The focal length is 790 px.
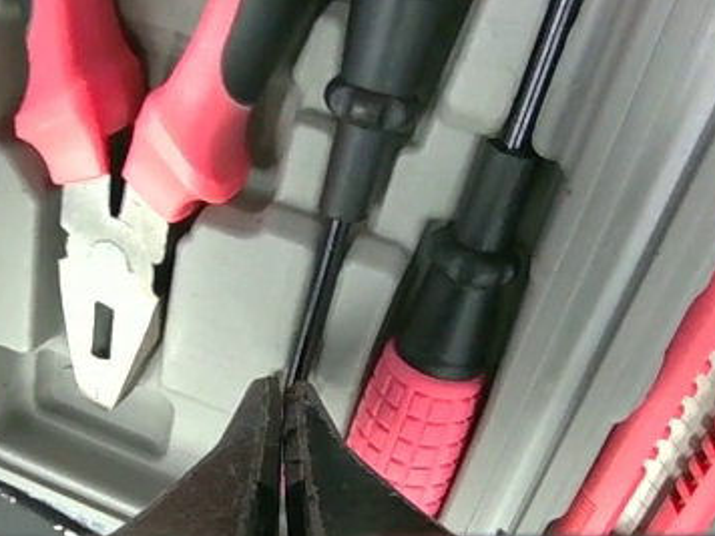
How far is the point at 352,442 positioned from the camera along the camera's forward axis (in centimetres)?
15.6

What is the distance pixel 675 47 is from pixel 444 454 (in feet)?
0.262

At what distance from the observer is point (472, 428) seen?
0.151 metres

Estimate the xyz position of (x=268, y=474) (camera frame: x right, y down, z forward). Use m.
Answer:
(-0.011, 0.026, 0.098)

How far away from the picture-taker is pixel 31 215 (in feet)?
0.508

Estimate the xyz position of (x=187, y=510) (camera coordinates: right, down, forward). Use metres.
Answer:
(-0.019, 0.027, 0.085)

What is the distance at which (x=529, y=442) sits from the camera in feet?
0.475

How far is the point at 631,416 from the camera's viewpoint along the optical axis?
0.464 feet

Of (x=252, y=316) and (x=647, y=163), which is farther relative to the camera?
(x=252, y=316)

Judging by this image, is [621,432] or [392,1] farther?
[621,432]

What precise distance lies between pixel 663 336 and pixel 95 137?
10.4cm

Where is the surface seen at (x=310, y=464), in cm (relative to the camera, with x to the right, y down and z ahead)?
(-0.6, 2.6, 10.1)

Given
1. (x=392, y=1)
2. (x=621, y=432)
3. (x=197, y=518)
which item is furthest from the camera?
(x=621, y=432)

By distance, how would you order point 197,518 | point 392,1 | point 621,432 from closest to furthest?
point 197,518
point 392,1
point 621,432

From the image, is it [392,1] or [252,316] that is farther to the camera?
[252,316]

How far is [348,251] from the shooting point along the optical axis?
14.4 cm

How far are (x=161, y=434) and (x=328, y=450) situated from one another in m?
0.091

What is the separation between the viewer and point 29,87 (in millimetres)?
140

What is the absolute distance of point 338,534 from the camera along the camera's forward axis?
0.078 meters

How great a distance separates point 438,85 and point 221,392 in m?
0.077

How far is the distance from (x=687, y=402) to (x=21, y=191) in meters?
0.131

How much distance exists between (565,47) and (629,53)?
0.033 feet

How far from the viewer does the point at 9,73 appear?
0.146m
